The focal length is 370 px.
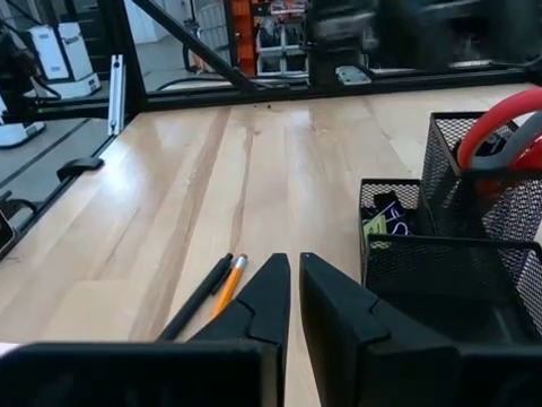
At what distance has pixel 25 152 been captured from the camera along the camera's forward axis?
273.7 centimetres

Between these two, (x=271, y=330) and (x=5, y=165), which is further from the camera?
(x=5, y=165)

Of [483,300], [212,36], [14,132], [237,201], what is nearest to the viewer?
[483,300]

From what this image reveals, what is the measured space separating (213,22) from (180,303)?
255.8 cm

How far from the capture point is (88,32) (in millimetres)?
3477

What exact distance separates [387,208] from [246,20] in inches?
90.08

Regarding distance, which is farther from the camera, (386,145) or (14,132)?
(14,132)

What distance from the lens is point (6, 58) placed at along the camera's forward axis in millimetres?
629

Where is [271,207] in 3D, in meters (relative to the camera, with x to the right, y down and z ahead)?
(0.000, 0.004, 0.380)

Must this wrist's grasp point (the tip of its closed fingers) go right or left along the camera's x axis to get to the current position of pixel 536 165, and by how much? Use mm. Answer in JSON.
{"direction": "right", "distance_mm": 140}

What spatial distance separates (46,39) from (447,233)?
4.073m

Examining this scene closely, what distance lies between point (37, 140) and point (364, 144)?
126.17 inches

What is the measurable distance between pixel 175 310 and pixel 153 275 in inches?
1.91

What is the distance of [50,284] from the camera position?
303 millimetres

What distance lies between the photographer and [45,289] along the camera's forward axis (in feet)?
0.973

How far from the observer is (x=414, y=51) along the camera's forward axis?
0.230 metres

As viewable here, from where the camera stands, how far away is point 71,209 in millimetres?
405

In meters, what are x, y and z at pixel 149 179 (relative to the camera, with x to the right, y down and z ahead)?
(-0.154, -0.031, 0.453)

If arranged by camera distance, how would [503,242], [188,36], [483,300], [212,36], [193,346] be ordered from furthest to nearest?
[212,36] > [188,36] > [483,300] > [503,242] > [193,346]

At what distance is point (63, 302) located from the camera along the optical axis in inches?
11.19

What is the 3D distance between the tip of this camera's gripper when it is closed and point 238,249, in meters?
0.221

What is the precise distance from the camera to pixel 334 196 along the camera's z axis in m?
0.391

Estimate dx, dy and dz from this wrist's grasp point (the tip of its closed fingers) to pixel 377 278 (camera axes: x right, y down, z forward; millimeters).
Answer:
(71, 36, 158)

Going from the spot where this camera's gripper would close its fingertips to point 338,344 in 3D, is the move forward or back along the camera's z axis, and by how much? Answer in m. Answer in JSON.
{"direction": "back", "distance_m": 0.042}

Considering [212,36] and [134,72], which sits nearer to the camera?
[134,72]

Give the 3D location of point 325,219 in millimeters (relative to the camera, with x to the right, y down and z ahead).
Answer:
(52, 16, 356)

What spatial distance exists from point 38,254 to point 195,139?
28.3 centimetres
